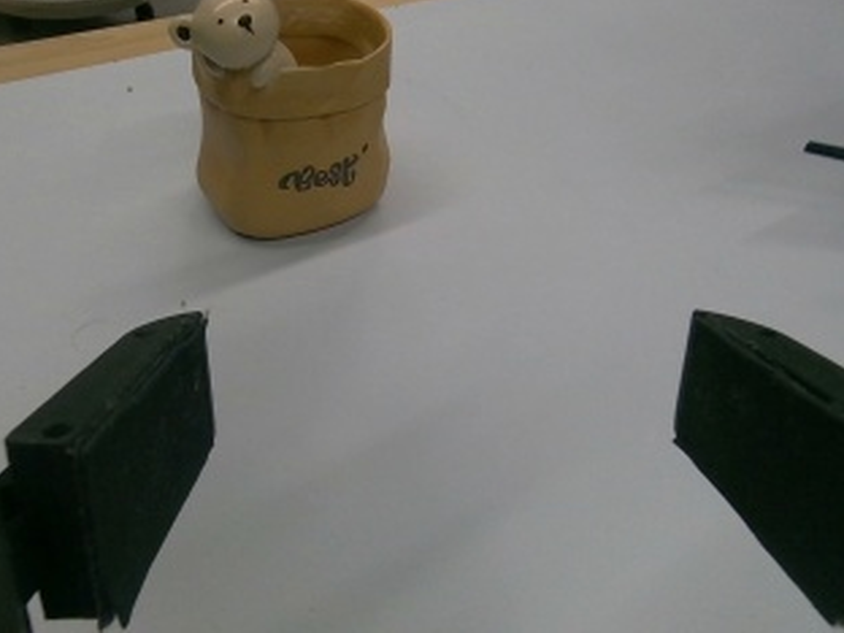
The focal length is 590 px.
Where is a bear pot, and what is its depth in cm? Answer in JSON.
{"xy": [293, 114], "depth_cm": 21.4}
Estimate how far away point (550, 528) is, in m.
0.181
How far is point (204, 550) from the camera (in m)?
0.171
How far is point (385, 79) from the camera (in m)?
0.231
